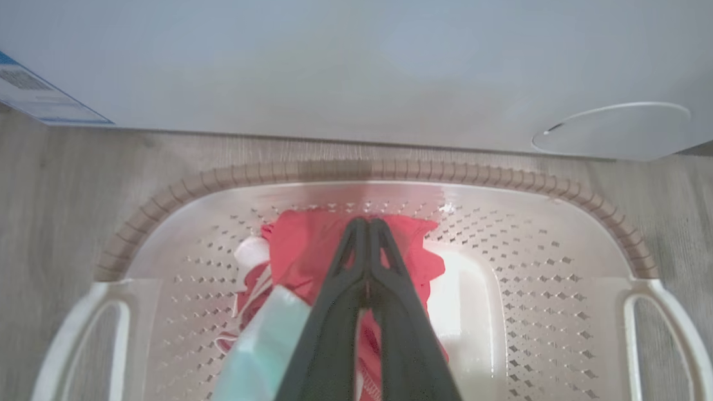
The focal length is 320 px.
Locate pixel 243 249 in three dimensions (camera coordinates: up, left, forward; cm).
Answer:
(-3.7, 8.5, 24.8)

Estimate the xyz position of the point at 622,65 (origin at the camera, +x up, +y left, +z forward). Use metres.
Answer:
(0.071, -0.140, 0.153)

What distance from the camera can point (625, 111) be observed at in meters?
0.20

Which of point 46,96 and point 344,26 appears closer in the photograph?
point 344,26

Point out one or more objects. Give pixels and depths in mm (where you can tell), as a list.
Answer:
- basket (547, 257): 212 mm
- red clothes (308, 244)
- blue sticker (18, 86)

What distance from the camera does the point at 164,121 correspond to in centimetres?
25.7

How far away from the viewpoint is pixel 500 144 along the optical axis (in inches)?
10.52

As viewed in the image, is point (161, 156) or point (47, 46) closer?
point (47, 46)

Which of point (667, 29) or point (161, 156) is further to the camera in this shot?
point (161, 156)

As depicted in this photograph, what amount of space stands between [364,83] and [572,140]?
186 millimetres

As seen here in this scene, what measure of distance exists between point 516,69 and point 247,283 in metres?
0.24

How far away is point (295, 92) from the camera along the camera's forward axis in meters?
0.20

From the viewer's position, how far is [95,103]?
0.23 m

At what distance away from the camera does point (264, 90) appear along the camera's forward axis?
204 millimetres

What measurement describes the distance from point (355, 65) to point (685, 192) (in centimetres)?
48.3

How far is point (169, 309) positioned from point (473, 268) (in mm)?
249

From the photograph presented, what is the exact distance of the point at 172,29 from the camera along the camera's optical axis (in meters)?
0.15

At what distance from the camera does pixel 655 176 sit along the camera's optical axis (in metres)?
0.38
